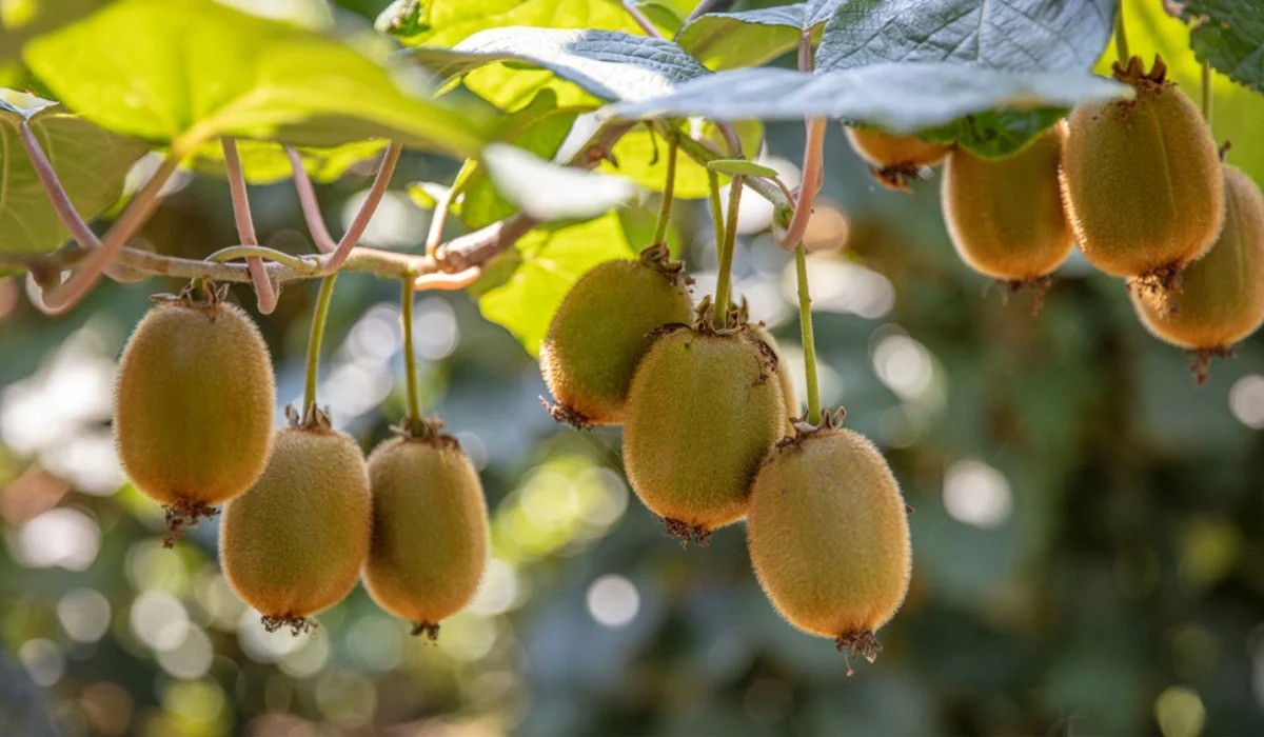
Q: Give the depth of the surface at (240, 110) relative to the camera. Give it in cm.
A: 48.5 centimeters.
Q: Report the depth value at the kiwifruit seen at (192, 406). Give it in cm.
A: 57.2 centimeters.
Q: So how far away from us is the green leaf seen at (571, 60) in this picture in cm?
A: 55.0 centimeters.
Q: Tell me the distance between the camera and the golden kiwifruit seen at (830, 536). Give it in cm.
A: 57.0 centimeters.
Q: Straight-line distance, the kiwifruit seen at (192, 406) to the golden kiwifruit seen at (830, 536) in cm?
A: 19.8 centimeters.
